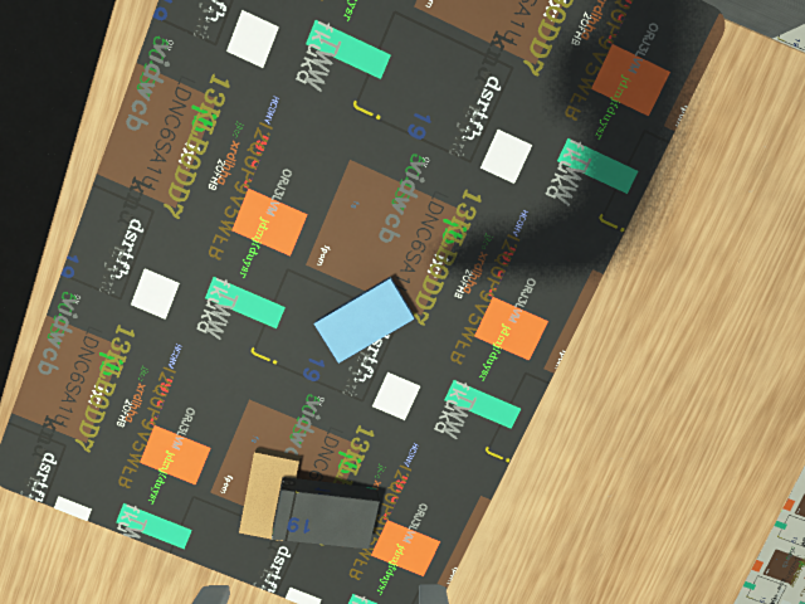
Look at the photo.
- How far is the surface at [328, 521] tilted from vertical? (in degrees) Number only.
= 81
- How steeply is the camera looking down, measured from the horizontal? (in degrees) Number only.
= 81
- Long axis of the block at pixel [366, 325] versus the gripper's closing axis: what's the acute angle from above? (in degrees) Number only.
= 30
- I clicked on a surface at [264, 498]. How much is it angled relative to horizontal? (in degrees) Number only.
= 0
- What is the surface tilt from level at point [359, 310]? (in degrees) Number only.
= 0
